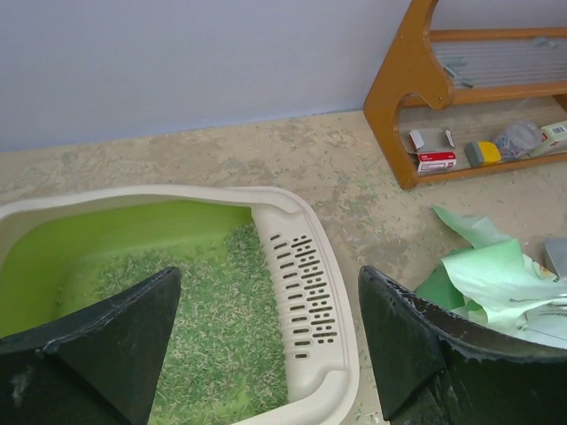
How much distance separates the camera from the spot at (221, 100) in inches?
about 21.5 in
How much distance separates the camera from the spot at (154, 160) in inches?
about 20.9 in
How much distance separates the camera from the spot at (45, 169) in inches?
about 19.7 in
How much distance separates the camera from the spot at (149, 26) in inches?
about 16.4 in
